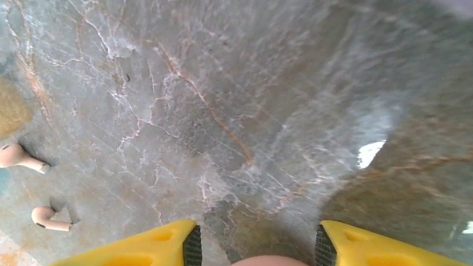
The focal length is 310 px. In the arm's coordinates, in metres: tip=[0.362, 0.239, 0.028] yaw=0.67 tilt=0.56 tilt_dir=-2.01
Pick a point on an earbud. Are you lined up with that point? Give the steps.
Earbud: at (42, 215)
Spot straight below the gripper: (274, 209)
Offset right in the picture ≈ -0.188 m
Offset up in the picture ≈ -0.123 m
Picture right, in the arm's axes = (cos(yaw), sin(yaw)) = (cos(0.67), sin(0.67)) = (0.784, 0.621)
Picture up, in the arm's axes = (-sin(yaw), cos(yaw)) = (-0.621, 0.784)
Move = offset right * picture right + offset up * picture up = -0.188 * (0.784, 0.621) + (-0.123) * (-0.621, 0.784) = (-0.071, -0.213) m
New position = tip + move = (0.362, 0.239) + (-0.071, -0.213) = (0.291, 0.026) m
Distance to move = sqrt((-0.071)^2 + (-0.213)^2) = 0.225 m
Lined up (within 0.02 m)? 0.225 >= 0.02, so no
